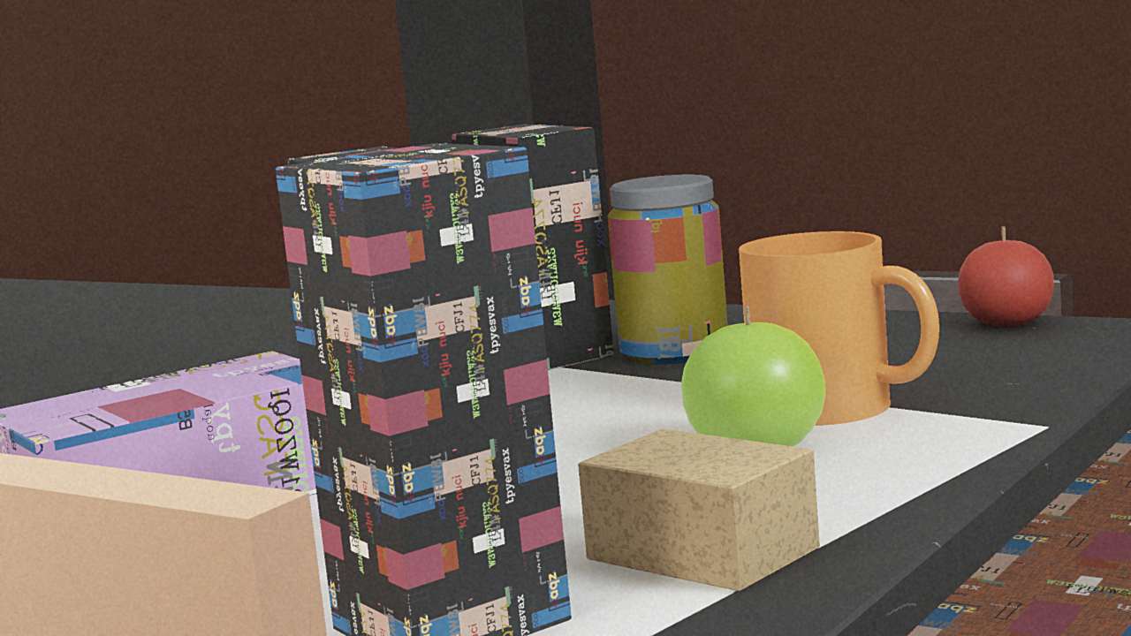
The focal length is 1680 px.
- How much distance separates the camera from the mug at (838,313)?
A) 319mm
B) 1591mm
C) 545mm
D) 931mm
- D)
- nearer the camera? the box at (700,507) or the jar at (666,266)
A) the jar
B) the box
- B)
- How far away from the viewer does the point at (803,155) sit?
A) 481mm
B) 964mm
C) 1934mm
D) 3877mm
- D)
- Where along the depth axis is the point at (300,436), counting from the camera?
A) 524mm
B) 308mm
C) 892mm
- C)
- Give me the depth of the point at (41,98).
A) 25149mm
B) 5339mm
C) 11588mm
- B)
- The point at (641,182) and the point at (441,464): which of them is farther from the lens?
A) the point at (441,464)
B) the point at (641,182)
- B)
- I want to know how far the point at (653,250) is from the camera.
A) 1106mm
B) 578mm
C) 302mm
- A)
- So how far is the mug at (838,313) from the point at (41,98)?
A) 3377mm
B) 4819mm
C) 6878mm
- B)
